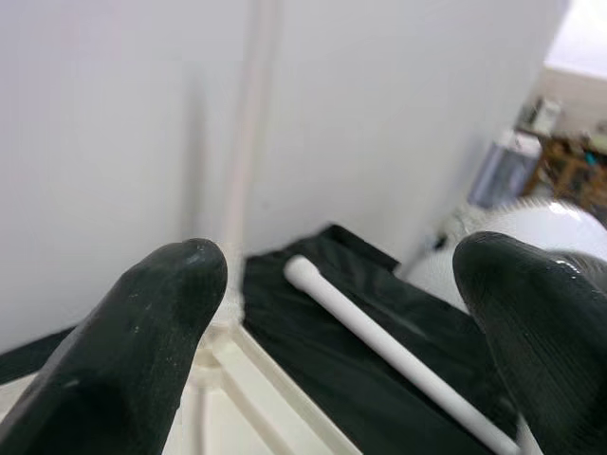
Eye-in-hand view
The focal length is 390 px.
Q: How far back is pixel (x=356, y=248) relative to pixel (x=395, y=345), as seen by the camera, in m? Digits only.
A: 0.272
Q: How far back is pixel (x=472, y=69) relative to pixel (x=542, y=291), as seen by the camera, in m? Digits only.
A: 0.764
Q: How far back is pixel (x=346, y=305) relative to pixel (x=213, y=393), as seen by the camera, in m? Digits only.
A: 0.149
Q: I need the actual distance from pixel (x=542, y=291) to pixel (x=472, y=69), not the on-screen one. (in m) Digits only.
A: 0.899
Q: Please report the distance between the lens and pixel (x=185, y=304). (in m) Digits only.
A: 0.077
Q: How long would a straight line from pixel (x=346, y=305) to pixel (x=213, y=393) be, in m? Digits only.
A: 0.219
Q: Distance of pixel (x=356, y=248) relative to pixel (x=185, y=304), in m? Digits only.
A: 0.692
